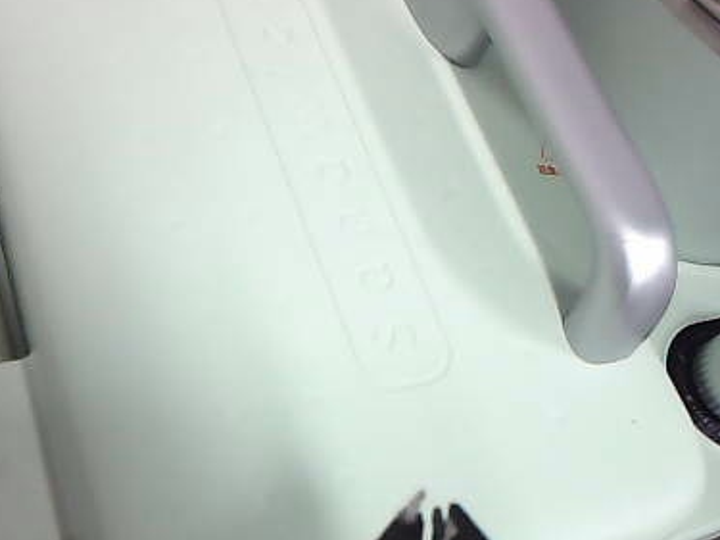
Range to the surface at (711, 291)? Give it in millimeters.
321 millimeters
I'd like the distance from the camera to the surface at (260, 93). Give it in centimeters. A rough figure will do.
26 centimeters
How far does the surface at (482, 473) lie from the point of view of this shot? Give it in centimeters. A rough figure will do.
21 centimeters
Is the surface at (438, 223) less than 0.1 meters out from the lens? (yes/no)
No
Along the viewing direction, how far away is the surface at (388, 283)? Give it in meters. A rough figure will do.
0.23 meters
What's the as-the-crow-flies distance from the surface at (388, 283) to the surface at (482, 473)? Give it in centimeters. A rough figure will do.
6 centimeters
